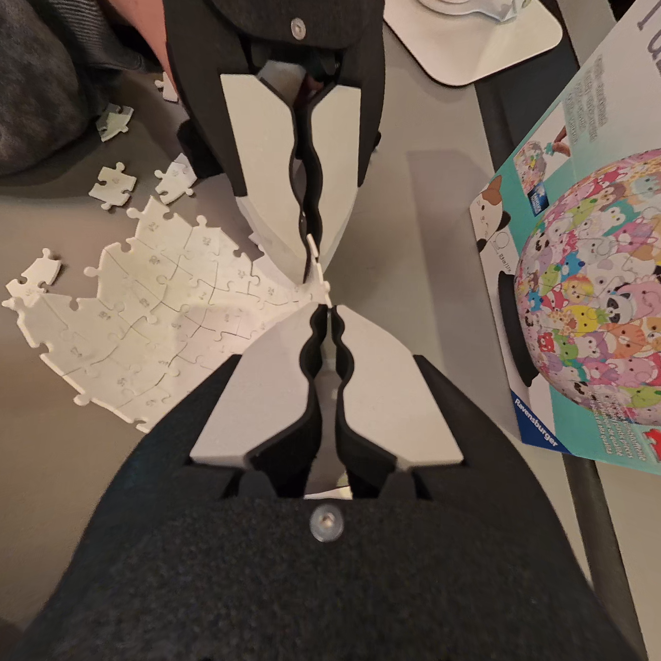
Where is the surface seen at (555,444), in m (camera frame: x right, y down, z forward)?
(0.135, 0.069, 0.167)

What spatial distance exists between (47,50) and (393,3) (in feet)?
1.020

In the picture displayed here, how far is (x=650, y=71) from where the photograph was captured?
11.0 cm

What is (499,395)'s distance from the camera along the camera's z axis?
20.2cm

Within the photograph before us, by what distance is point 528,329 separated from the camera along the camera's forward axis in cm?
18.2

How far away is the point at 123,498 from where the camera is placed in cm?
5.6

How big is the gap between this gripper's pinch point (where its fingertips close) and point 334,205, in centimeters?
5.4

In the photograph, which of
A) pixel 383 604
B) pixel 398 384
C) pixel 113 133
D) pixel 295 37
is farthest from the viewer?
pixel 113 133

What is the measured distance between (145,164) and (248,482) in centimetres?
27.0

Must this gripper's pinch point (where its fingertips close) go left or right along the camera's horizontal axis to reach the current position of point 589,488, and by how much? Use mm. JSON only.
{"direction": "right", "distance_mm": 179}

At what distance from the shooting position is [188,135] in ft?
0.464

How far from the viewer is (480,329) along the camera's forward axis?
0.213 m

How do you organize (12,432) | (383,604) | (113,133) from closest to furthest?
(383,604), (12,432), (113,133)

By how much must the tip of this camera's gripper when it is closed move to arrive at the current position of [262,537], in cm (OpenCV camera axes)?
(-1.1, 4.5, -9.6)

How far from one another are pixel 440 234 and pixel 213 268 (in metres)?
0.179

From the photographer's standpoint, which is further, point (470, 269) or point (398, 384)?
point (470, 269)

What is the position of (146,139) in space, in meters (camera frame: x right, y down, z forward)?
(-0.153, -0.158, 0.230)

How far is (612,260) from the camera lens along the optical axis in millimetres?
129

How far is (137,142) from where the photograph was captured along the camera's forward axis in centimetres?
22.9

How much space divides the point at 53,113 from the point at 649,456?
1.256 feet

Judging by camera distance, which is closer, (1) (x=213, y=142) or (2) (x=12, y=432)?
(1) (x=213, y=142)

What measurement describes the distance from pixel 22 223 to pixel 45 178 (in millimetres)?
41

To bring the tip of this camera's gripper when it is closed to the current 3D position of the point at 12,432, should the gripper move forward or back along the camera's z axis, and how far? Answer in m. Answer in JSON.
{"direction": "forward", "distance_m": 0.031}

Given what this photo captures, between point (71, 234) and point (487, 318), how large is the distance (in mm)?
321

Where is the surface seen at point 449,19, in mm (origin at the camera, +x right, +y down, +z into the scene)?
(121, -318, 284)

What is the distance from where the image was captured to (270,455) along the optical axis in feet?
0.212
